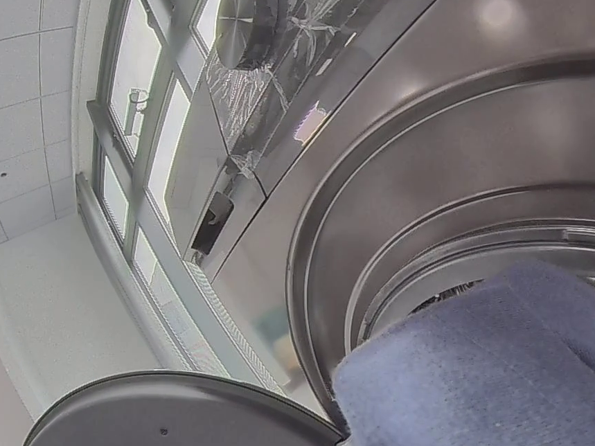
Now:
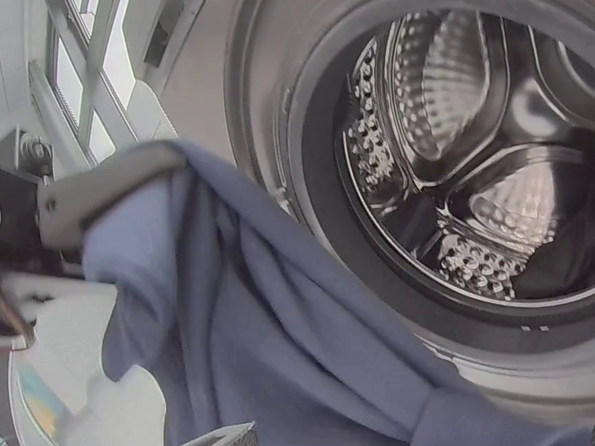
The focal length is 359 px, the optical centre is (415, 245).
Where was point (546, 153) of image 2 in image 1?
out of view
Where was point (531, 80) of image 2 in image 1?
out of view
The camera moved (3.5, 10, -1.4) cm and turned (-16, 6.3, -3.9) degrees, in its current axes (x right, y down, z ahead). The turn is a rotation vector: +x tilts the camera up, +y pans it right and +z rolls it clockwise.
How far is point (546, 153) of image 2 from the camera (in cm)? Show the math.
Match in image 1: out of view, so can't triangulate
Depth ≈ 47.4 cm
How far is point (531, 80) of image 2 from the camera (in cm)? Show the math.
Match in image 1: out of view, so can't triangulate
Depth ≈ 42.2 cm
